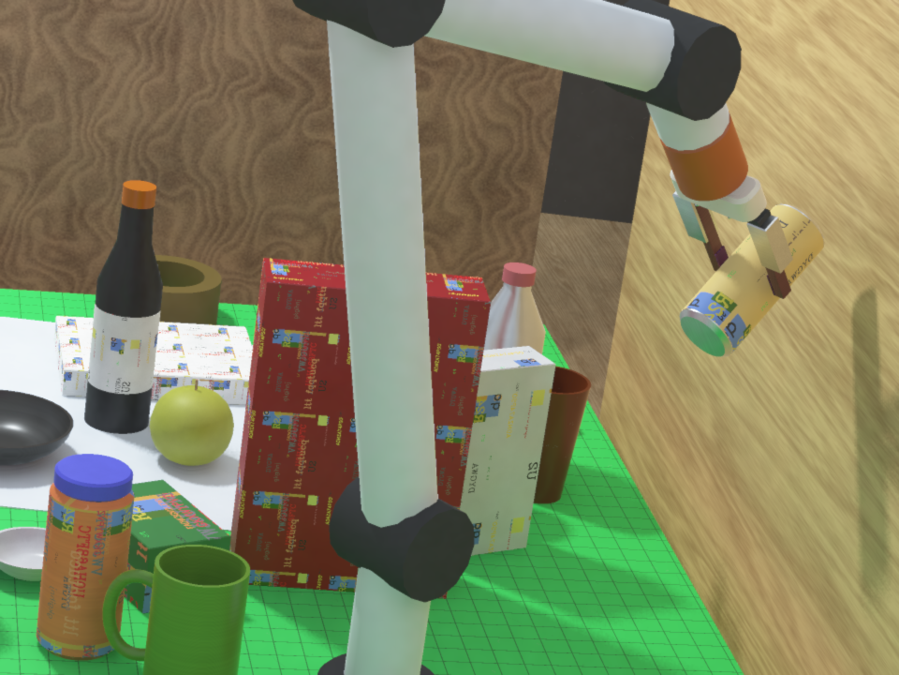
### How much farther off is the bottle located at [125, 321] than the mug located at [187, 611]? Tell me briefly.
0.46m.

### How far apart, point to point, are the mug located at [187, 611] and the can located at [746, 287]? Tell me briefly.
~0.53m

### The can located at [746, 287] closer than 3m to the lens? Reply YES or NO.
YES

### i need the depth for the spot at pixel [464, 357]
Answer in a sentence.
It's roughly 2.16m from the lens.

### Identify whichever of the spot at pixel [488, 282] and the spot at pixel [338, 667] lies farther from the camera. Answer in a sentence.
The spot at pixel [488, 282] is more distant.

